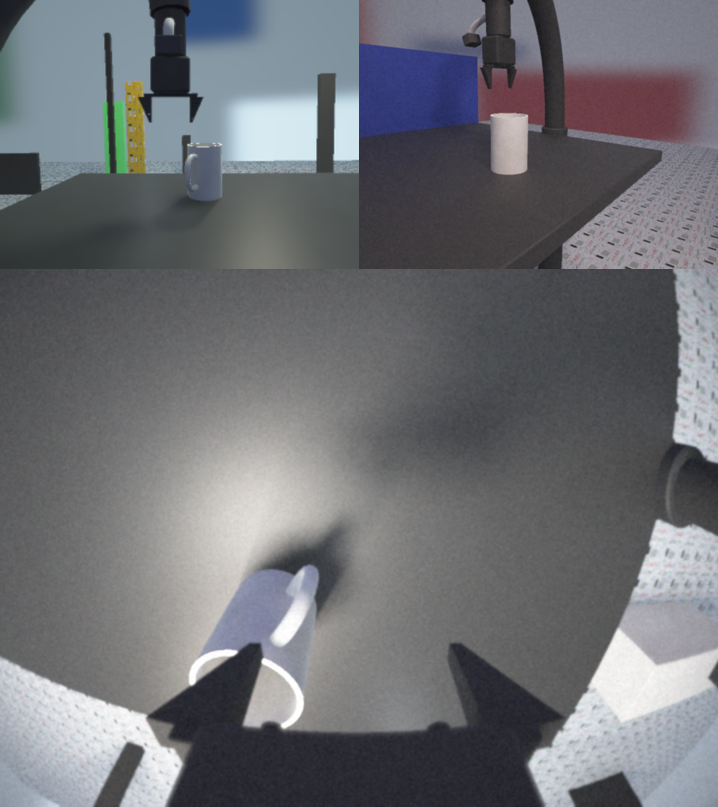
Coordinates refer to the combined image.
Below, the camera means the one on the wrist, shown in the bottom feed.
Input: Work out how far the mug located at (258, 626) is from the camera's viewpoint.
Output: 19.4 cm
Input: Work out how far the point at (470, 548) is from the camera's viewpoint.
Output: 26.6 cm
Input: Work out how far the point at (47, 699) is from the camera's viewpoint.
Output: 137.3 cm
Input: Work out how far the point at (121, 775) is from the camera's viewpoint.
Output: 122.2 cm
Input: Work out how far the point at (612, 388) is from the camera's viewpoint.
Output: 22.0 cm
